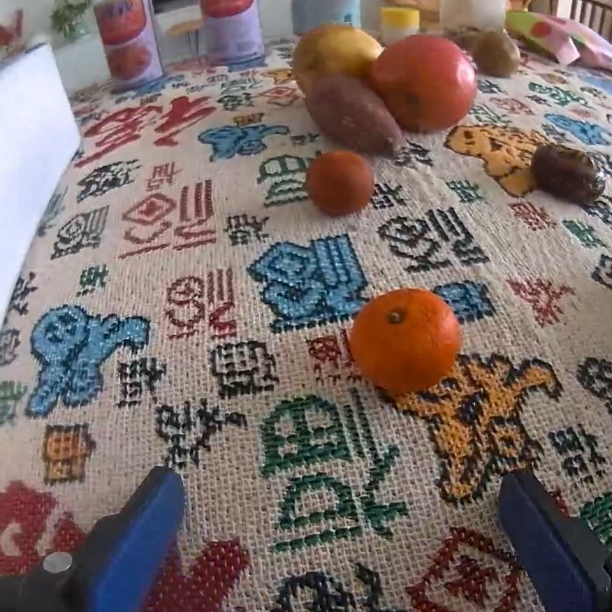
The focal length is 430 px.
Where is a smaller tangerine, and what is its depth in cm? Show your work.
Pixel: (341, 181)
Edges: (305, 183), (374, 183)
Span in pixels = 374 − 305 = 69 px
Real span ≈ 3.1 cm
Depth = focal length × real span ÷ span in pixels = 430 × 3.1 ÷ 69 = 19.3 cm
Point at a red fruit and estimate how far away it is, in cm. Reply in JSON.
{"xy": [423, 83], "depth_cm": 21.0}
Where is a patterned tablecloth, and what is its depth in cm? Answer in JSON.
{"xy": [216, 591], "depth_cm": 10.1}
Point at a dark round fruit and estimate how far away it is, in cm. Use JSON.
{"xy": [567, 171], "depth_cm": 19.1}
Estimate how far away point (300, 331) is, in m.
0.153
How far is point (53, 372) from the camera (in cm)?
14.6
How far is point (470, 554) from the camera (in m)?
0.104
